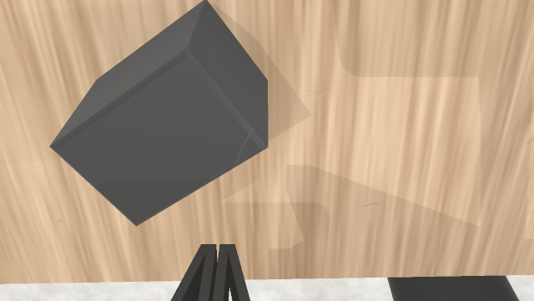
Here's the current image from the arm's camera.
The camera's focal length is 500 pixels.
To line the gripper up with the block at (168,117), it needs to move 12 millimetres to the left.
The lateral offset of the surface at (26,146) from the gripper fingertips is 71 millimetres to the left.
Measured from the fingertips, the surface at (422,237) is 106 millimetres away.
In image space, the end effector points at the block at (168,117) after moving up.
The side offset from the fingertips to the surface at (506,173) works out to 96 millimetres to the right.
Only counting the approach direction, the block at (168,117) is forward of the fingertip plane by 20 millimetres.
